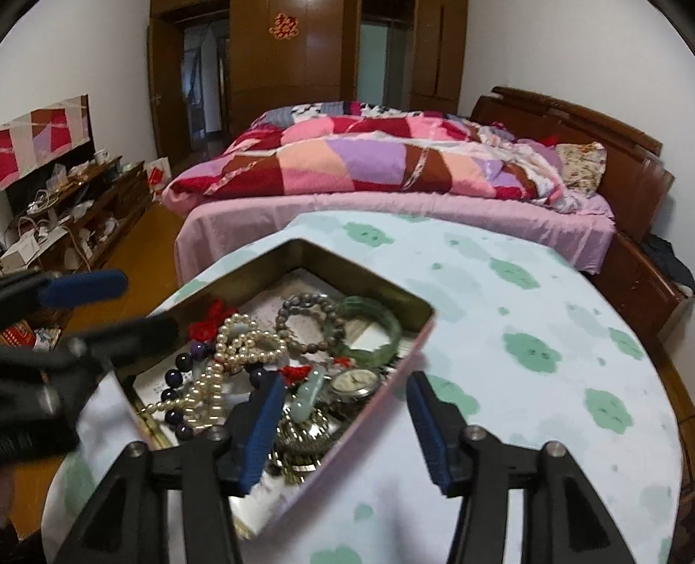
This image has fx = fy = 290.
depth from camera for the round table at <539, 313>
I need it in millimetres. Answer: 261mm
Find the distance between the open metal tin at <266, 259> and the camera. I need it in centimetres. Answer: 24cm
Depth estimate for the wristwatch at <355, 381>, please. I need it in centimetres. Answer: 18cm
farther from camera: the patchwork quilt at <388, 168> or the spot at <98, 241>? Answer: the spot at <98, 241>
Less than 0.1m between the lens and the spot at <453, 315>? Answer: no
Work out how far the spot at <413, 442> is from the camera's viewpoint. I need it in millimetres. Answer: 164mm
